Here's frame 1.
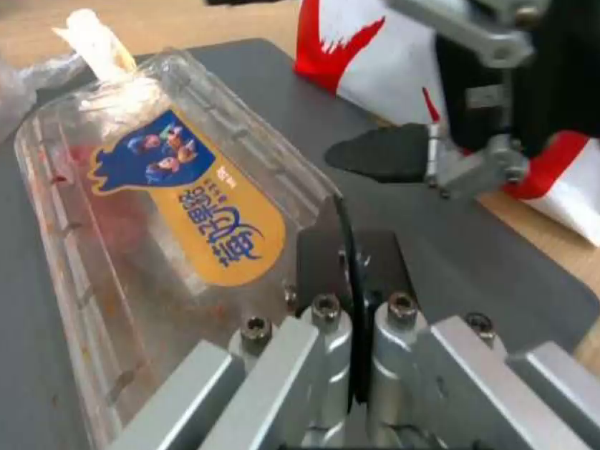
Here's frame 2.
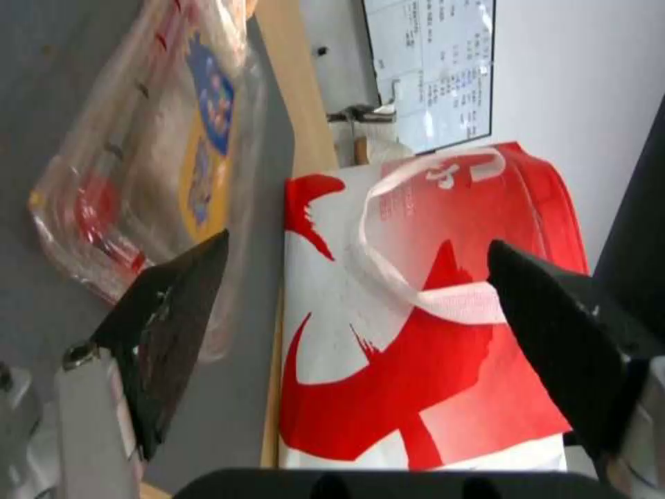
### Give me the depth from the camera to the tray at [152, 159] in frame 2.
21.3 centimetres.

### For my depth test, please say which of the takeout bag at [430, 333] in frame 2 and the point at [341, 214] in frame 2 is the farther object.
The point at [341, 214] in frame 2.

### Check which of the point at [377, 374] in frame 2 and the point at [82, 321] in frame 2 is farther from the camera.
The point at [377, 374] in frame 2.

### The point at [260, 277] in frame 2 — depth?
35.0 centimetres.

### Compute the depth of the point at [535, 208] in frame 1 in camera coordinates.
24.6 centimetres.

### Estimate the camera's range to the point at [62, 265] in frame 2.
14.6 centimetres.

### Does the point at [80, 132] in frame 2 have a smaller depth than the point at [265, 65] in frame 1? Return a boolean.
True

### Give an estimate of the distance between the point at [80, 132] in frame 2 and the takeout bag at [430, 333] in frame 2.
25.5 centimetres.

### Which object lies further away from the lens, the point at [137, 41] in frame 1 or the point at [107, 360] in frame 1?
The point at [137, 41] in frame 1.

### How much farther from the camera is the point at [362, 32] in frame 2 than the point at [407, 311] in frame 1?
281.5 centimetres.

